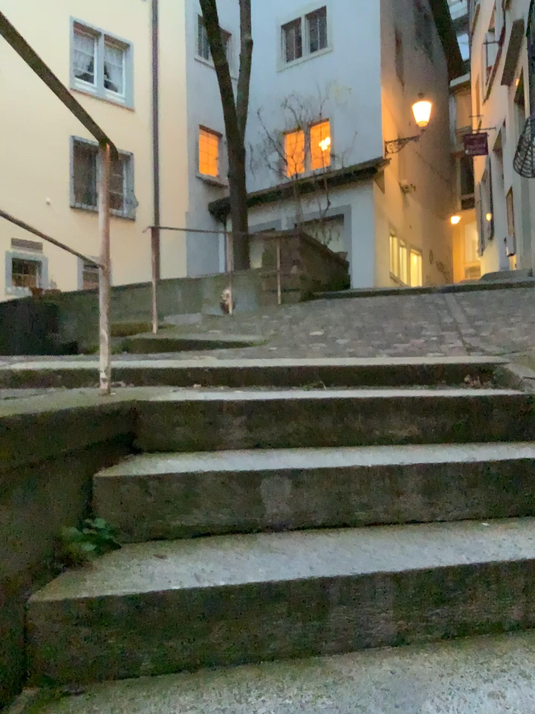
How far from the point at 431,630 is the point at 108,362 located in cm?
158

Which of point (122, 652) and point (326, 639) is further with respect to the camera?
point (326, 639)

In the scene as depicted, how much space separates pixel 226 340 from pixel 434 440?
2.13 meters

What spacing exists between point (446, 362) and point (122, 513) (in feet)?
5.61

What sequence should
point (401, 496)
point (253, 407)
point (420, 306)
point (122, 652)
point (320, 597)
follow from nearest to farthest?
point (122, 652), point (320, 597), point (401, 496), point (253, 407), point (420, 306)

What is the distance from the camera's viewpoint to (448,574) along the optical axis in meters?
1.38

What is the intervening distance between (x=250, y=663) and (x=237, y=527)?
39cm

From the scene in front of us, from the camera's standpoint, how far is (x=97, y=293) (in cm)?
199

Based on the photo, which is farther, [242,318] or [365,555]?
[242,318]

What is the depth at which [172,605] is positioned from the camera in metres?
1.23

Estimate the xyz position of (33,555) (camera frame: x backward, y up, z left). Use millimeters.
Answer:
(-1233, -426, 482)

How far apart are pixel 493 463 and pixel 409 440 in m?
0.27

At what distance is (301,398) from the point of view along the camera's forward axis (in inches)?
78.0

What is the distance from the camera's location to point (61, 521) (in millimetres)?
1381

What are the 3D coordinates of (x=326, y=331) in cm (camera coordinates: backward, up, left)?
(-391, 11, -39)

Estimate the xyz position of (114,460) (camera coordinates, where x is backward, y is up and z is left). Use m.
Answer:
(-1.65, -0.31, 0.42)

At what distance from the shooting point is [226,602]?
1.25 m

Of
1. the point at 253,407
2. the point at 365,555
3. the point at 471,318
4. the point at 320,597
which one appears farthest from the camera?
the point at 471,318

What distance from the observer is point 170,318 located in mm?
4609

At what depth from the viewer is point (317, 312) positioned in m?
4.59

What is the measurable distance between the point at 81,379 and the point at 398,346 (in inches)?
68.5

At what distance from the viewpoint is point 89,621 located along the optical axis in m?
1.20

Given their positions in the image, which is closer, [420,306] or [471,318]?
[471,318]
